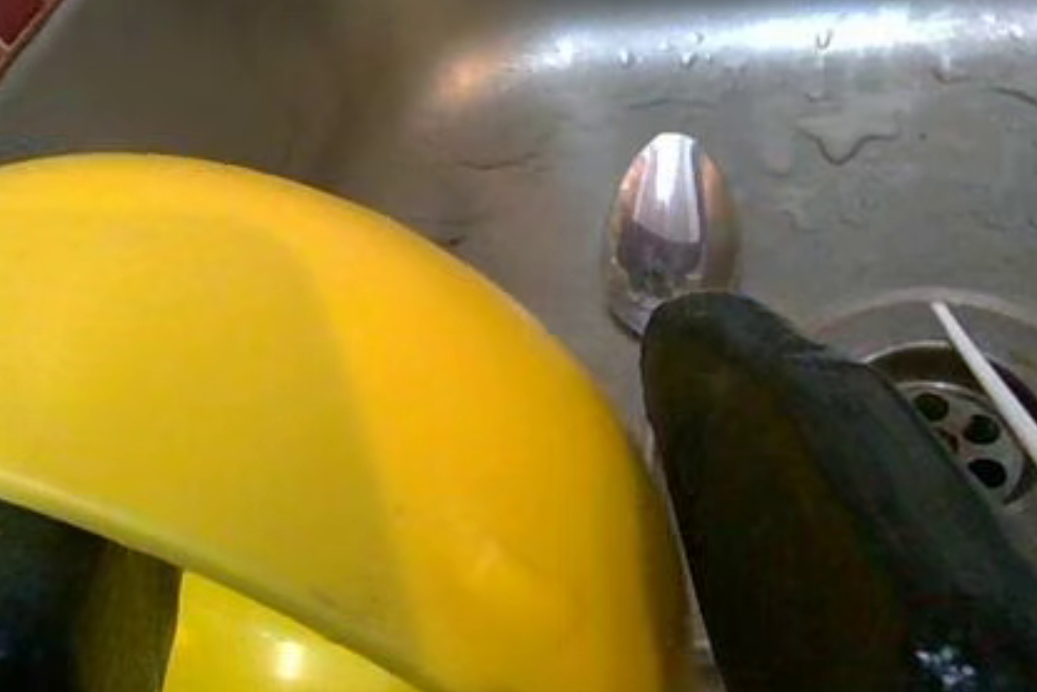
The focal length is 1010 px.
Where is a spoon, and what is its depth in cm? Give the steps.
Position in the image: (673, 221)
Edge pixels: (608, 233), (735, 233)
Apparent size = 735 − 608 = 127 px
True size ≈ 3.7 cm
Distance = focal length × true size ÷ apparent size = 1010 × 3.7 ÷ 127 = 29.4 cm
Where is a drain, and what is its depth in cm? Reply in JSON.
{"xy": [973, 410], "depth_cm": 25.2}
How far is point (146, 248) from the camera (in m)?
0.074
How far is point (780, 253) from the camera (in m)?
0.301
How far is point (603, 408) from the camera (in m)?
0.086
